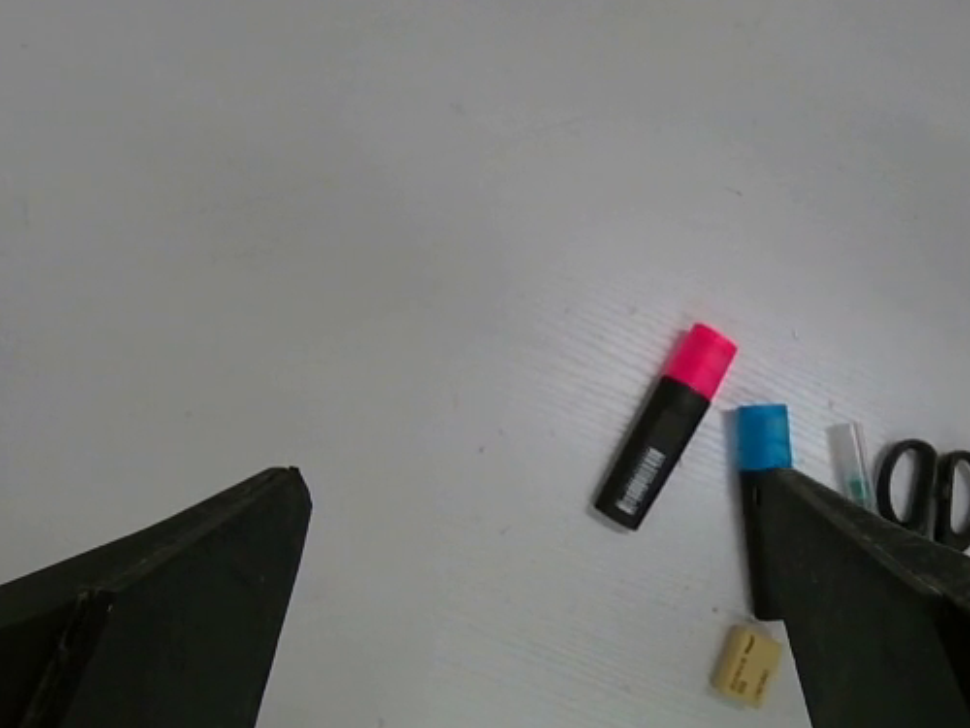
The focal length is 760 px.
If you crop this photo from the bottom edge upward, is the yellowish eraser the last of the two to be cut away, compared with the black-handled scissors?
no
If you faced the camera, which of your ears, right or left, would be nearer to the black-handled scissors?
left
If a strip of tape covers one side edge of the picture far enough to hide the yellowish eraser but not the black-handled scissors, which edge is it on: left or right?
left
Taking x to grow rightward, would the offset dx = x_object - x_centre for the yellowish eraser be negative or positive?
positive
